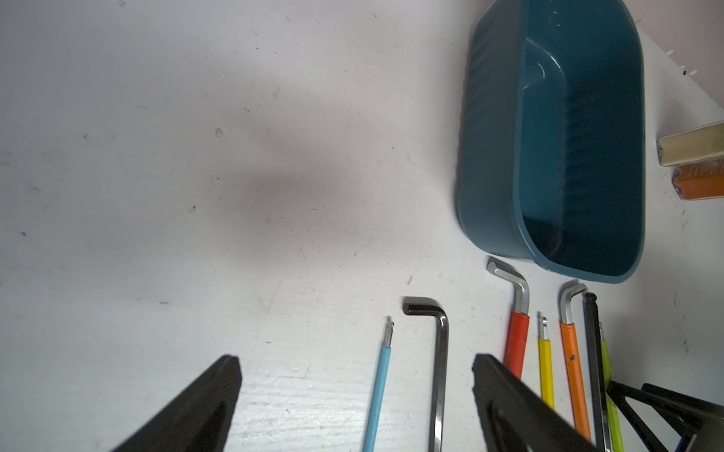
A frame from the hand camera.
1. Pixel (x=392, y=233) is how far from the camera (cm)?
20.3
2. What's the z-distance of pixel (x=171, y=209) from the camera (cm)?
14.9
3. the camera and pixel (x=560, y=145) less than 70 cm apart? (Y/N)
Y.
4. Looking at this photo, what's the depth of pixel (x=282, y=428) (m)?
0.163
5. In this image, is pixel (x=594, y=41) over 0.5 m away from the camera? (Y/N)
N.
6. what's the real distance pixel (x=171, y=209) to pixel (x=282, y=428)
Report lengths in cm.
14.5
